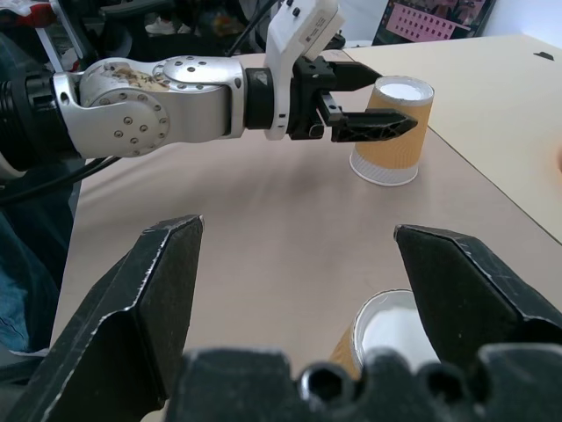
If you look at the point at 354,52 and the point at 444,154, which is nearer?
the point at 444,154

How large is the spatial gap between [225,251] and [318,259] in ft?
0.245

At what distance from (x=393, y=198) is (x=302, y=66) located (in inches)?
5.99

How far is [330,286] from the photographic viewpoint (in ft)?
0.848

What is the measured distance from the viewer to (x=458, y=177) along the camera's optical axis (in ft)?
1.183

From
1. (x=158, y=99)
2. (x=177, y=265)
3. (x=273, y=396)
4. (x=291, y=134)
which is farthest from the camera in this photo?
(x=291, y=134)

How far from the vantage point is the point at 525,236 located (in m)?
0.301

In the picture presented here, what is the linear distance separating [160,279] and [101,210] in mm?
279

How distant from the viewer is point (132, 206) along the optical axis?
31.5 cm

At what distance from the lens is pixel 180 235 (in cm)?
8.2

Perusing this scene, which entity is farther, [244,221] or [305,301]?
[244,221]

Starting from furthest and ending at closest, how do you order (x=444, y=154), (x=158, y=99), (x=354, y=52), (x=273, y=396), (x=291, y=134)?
(x=354, y=52) → (x=444, y=154) → (x=291, y=134) → (x=158, y=99) → (x=273, y=396)

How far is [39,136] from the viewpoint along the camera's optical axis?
23.1 centimetres

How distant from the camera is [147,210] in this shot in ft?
1.021

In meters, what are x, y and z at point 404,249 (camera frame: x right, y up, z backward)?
(0.037, -0.012, -0.101)

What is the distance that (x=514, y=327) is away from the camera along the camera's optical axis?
0.197ft

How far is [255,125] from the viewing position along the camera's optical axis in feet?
0.917

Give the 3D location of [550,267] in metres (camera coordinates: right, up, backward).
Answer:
(0.219, -0.047, -0.276)

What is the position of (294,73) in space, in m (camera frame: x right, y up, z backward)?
(0.014, 0.104, -0.266)

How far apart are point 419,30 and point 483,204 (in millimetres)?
750

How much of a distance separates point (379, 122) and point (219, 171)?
0.161 metres

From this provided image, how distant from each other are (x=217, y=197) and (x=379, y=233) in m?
0.150

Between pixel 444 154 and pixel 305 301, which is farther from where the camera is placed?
pixel 444 154
